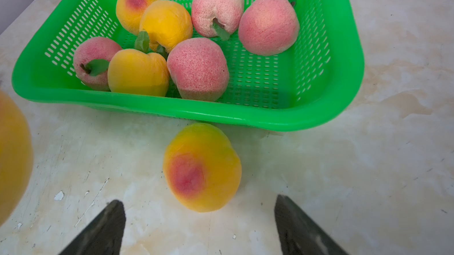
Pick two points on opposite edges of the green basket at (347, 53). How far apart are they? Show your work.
True size ≈ 37.9 cm
Edges: (36, 32), (357, 32)
Apparent size = 357 − 36 = 321 px
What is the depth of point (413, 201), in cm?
17.5
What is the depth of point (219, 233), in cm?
19.7
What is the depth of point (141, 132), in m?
0.275
